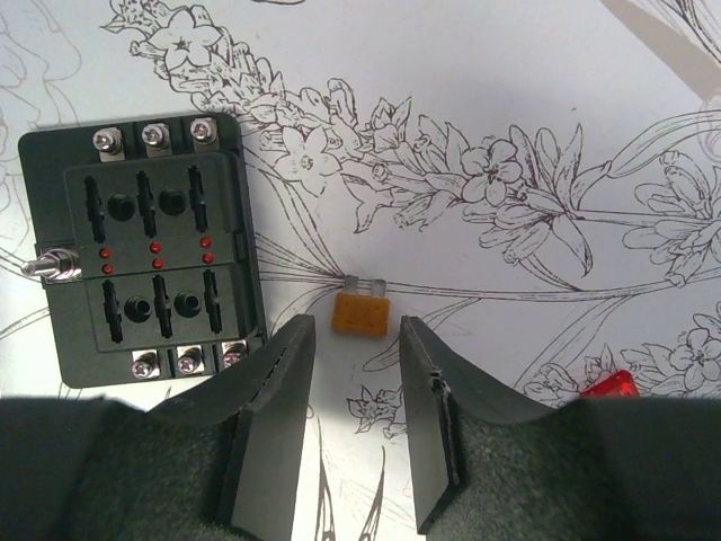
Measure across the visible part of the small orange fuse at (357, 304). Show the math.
True span ≈ 1.8 cm
Edge pixels: (335, 302), (388, 309)
Span in pixels = √((388 - 335)² + (309 - 302)²) = 53 px
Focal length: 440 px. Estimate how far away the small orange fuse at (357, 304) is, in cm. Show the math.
Distance = focal length × true span / span in pixels = 440 × 1.8 / 53 = 14.9 cm
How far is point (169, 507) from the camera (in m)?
0.04
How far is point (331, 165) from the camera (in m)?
0.15
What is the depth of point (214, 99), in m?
0.14
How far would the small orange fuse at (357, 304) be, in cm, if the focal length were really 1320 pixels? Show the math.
Distance = focal length × true span / span in pixels = 1320 × 1.8 / 53 = 44.8 cm
